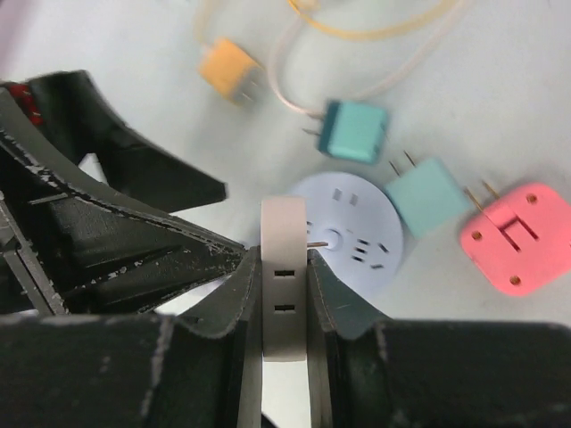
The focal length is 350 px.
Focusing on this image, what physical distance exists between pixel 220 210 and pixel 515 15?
0.276 meters

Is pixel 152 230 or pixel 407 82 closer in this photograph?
pixel 152 230

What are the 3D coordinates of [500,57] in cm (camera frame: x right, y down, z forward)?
(15.0, -11.3, 24.5)

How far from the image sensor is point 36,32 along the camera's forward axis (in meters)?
0.460

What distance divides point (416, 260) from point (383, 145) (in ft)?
0.303

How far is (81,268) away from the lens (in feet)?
0.483

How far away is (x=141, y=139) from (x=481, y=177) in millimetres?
234

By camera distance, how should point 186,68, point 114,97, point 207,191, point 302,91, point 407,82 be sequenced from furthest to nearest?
point 114,97 → point 186,68 → point 302,91 → point 407,82 → point 207,191

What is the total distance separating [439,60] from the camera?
26.1 centimetres

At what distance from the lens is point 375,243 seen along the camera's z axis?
246mm

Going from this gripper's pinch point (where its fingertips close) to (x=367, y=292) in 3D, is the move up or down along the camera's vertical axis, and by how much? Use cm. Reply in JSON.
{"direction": "down", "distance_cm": 3.7}

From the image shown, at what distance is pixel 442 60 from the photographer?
260mm

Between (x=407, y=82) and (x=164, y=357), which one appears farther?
(x=407, y=82)

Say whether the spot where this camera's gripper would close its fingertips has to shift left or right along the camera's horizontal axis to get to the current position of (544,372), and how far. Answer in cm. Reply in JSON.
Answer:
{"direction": "right", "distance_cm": 2.4}

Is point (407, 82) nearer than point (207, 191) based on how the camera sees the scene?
No

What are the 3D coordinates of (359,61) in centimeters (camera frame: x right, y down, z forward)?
(5.7, -12.7, 28.5)

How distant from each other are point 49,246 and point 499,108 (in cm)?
28.0

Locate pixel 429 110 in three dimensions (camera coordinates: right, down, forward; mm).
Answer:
(106, -80, 262)

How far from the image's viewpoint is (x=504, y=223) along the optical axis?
228 mm

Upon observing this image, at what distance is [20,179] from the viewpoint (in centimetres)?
12.5

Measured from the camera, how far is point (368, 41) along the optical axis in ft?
0.928

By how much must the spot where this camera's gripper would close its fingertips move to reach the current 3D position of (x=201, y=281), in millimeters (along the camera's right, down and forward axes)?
(-41, 14, 17)

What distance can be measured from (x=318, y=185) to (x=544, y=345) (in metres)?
0.233

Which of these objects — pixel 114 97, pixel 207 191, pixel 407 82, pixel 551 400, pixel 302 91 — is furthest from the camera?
pixel 114 97

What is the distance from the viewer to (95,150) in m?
0.220

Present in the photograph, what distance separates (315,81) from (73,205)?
22.6 cm

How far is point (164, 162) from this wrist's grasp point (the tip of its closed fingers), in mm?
128
